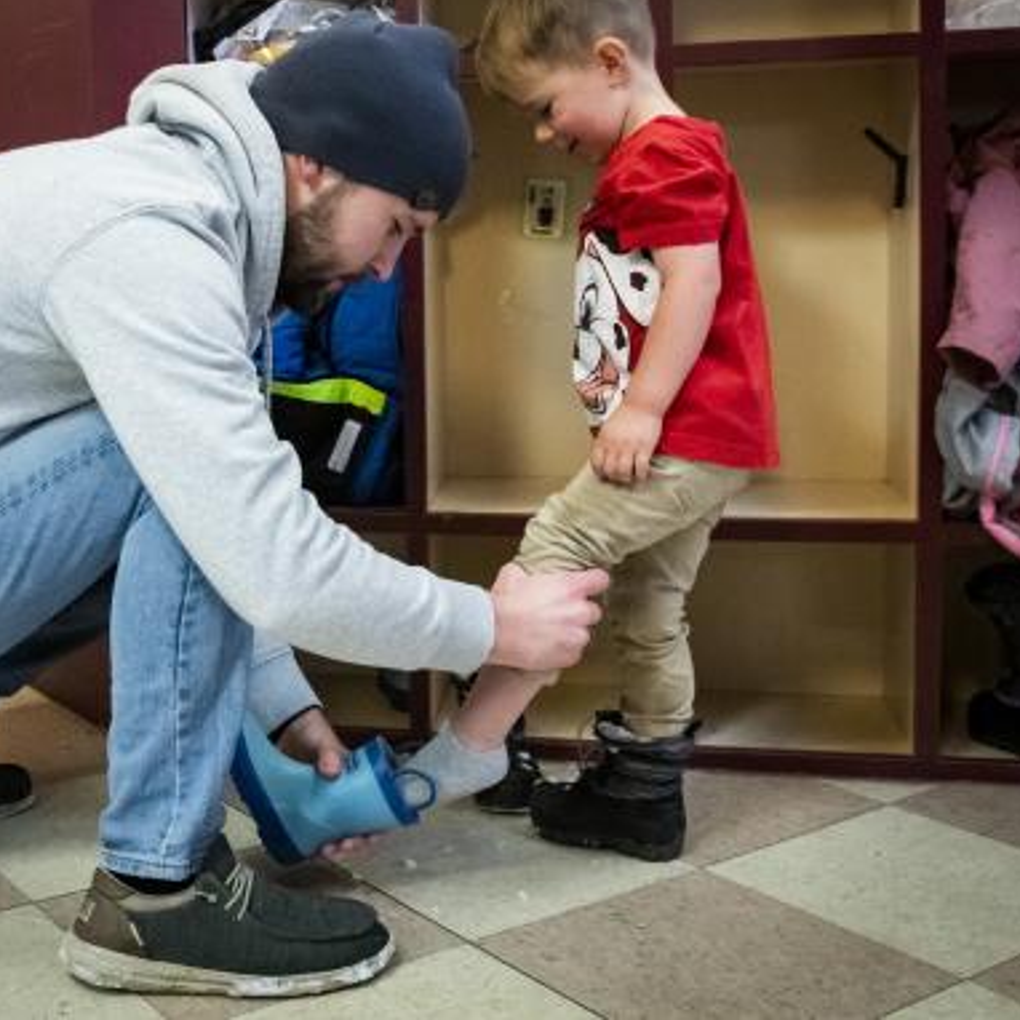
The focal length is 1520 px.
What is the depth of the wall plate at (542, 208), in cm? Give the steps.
Edges: (544, 178), (544, 237)
True size: about 8.3 cm
Size in pixels = 237 - 178 = 59 px
Distance = focal length * true size / size in pixels = 1520 * 8.3 / 59 = 213.8 cm
